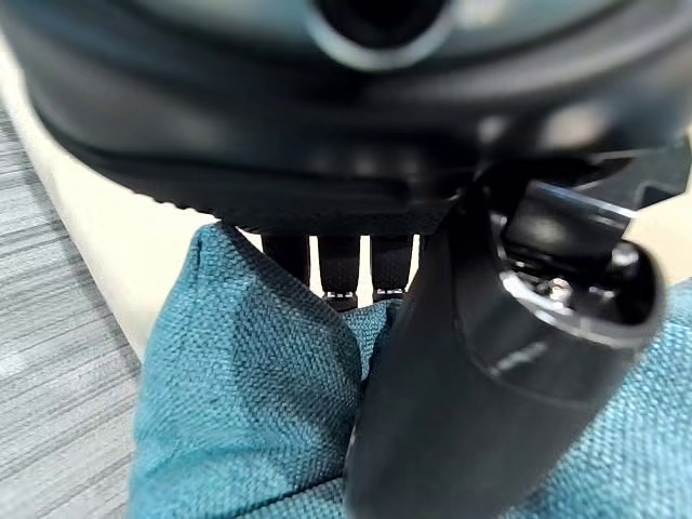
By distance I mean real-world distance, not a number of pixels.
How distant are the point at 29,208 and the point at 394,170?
2.620 feet

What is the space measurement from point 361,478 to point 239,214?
0.210 feet

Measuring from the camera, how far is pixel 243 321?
0.242 ft

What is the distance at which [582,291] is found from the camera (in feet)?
0.191

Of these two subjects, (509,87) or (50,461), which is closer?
(509,87)

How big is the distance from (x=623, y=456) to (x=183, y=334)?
93mm

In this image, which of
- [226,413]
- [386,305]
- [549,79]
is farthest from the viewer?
[386,305]

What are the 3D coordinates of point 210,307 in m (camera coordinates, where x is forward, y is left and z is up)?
(0.075, 0.034, -0.008)

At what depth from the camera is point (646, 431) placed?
0.204 feet

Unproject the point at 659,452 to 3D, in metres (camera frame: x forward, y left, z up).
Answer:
(0.061, -0.056, -0.034)

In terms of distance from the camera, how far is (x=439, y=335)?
0.186 feet

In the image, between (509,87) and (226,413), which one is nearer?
(509,87)

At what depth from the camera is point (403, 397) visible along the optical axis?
0.208 feet

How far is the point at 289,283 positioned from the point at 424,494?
53 millimetres

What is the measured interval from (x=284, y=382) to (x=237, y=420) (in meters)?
0.012

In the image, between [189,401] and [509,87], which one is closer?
[509,87]

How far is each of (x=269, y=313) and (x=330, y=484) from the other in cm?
4.1

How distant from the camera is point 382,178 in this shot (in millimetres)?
61

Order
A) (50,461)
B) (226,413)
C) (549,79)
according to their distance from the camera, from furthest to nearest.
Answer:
(50,461) → (226,413) → (549,79)

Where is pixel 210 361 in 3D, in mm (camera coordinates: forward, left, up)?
(71, 33, -19)

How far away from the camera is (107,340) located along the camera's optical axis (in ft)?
1.823

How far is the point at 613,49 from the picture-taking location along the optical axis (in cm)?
4.2

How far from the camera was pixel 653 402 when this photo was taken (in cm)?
6.4
